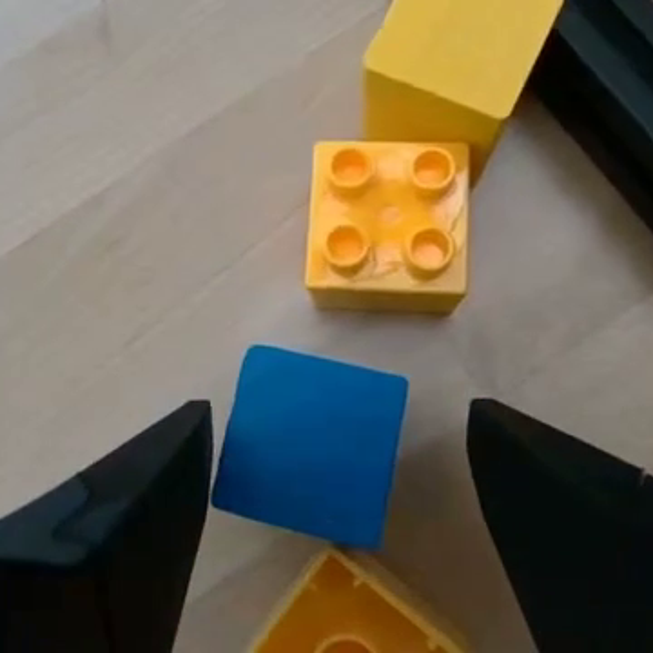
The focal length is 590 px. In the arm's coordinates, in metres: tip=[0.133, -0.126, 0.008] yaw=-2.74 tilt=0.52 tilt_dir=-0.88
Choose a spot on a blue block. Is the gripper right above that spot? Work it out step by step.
Blue block: at (320, 407)
Going straight down, the gripper lands at: (356, 427)
Gap right in the picture ≈ -0.007 m
Gap up in the picture ≈ 0.004 m
Picture right, in the arm's axes = (cos(yaw), sin(yaw)) = (cos(-2.74), sin(-2.74)) = (-0.920, -0.391)
Picture up, in the arm's axes = (-sin(yaw), cos(yaw)) = (0.391, -0.920)
Move = gap right × picture right + gap up × picture up = -0.007 × (-0.920, -0.391) + 0.004 × (0.391, -0.920) = (0.008, -0.001) m
New position = tip + move = (0.133, -0.126) + (0.008, -0.001) = (0.141, -0.127) m
Length of the move = √(0.008² + (-0.001)²) = 0.008 m
Lined up (within 0.02 m)? 0.008 < 0.02, so yes
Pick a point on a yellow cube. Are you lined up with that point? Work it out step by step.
Yellow cube: at (343, 614)
Going straight down, the gripper lands at: (356, 427)
Gap right in the picture ≈ -0.003 m
Gap up in the picture ≈ -0.033 m
Picture right, in the arm's axes = (cos(yaw), sin(yaw)) = (cos(-2.74), sin(-2.74)) = (-0.920, -0.391)
Picture up, in the arm's axes = (-sin(yaw), cos(yaw)) = (0.391, -0.920)
Move = gap right × picture right + gap up × picture up = -0.003 × (-0.920, -0.391) + (-0.033) × (0.391, -0.920) = (-0.010, 0.032) m
New position = tip + move = (0.133, -0.126) + (-0.010, 0.032) = (0.123, -0.094) m
Length of the move = √((-0.010)² + 0.032²) = 0.034 m
Lined up (within 0.02 m)? 0.034 ≥ 0.02, so no
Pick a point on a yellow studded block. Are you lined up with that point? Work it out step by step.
Yellow studded block: at (389, 196)
Going straight down, the gripper lands at: (356, 427)
Gap right in the picture ≈ 0.006 m
Gap up in the picture ≈ 0.047 m
Picture right, in the arm's axes = (cos(yaw), sin(yaw)) = (cos(-2.74), sin(-2.74)) = (-0.920, -0.391)
Picture up, in the arm's axes = (-sin(yaw), cos(yaw)) = (0.391, -0.920)
Move = gap right × picture right + gap up × picture up = 0.006 × (-0.920, -0.391) + 0.047 × (0.391, -0.920) = (0.013, -0.046) m
New position = tip + move = (0.133, -0.126) + (0.013, -0.046) = (0.146, -0.172) m
Length of the move = √(0.013² + (-0.046)²) = 0.048 m
Lined up (within 0.02 m)? 0.048 ≥ 0.02, so no
